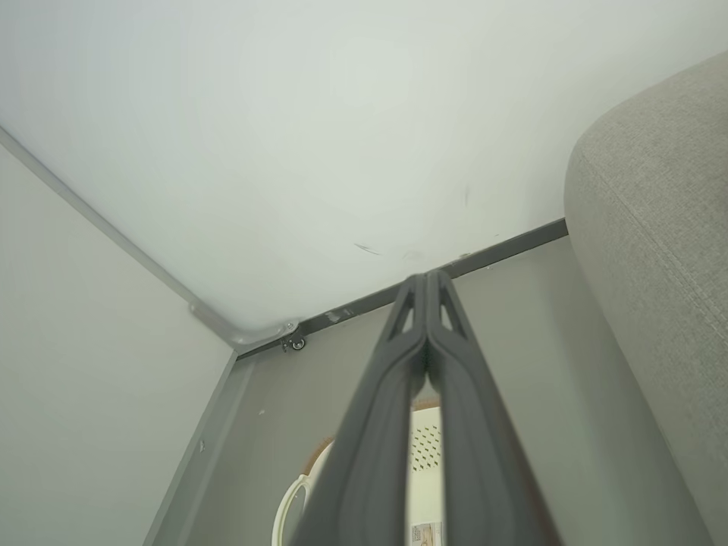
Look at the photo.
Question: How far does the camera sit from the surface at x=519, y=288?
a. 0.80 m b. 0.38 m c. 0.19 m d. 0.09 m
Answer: a. 0.80 m

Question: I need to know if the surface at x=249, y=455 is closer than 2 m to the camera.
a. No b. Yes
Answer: b. Yes

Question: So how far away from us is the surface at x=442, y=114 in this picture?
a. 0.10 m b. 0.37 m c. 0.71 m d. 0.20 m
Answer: c. 0.71 m

